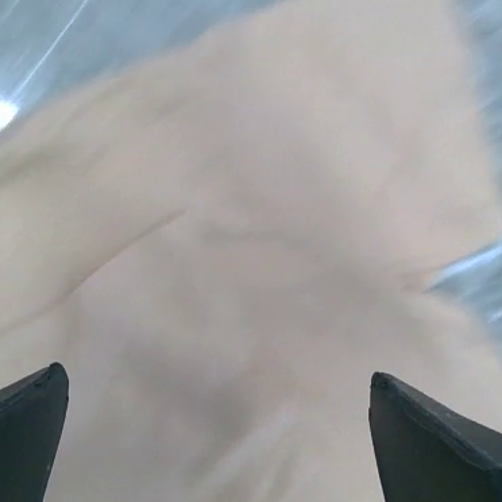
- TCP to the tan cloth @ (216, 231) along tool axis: 13.9 centimetres
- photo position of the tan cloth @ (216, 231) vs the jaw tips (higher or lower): higher
